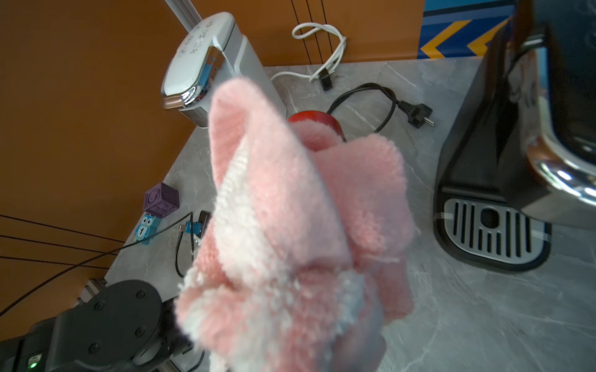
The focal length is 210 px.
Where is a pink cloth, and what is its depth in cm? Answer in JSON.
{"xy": [295, 287], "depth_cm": 4.8}
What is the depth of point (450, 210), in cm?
30.1
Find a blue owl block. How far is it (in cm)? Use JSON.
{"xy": [146, 229], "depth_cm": 53.0}
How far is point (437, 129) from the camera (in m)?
0.385
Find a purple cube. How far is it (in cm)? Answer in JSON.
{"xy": [162, 202], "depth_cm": 50.7}
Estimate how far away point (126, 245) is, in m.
0.549
